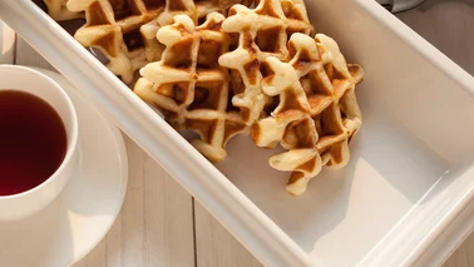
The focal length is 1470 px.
Longest side of the golden brown waffle at (310, 109) — how long? 8.9 centimeters
Estimate how far from the lens the stack of waffle at (196, 28) is. 80.4 centimeters
What distance is there between the golden brown waffle at (310, 109) and the stack of waffle at (196, 28)? 7.6 centimeters
